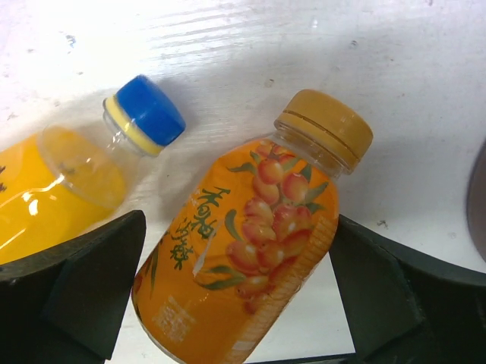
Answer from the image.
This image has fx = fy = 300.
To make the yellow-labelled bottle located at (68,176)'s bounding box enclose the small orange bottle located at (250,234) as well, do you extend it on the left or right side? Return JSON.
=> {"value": "right"}
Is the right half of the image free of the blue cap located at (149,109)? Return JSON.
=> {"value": "yes"}
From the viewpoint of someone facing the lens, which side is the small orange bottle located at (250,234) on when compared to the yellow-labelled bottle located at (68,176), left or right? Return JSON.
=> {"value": "left"}
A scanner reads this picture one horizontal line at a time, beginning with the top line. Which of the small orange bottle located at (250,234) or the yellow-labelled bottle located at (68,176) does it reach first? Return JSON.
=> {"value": "the yellow-labelled bottle"}
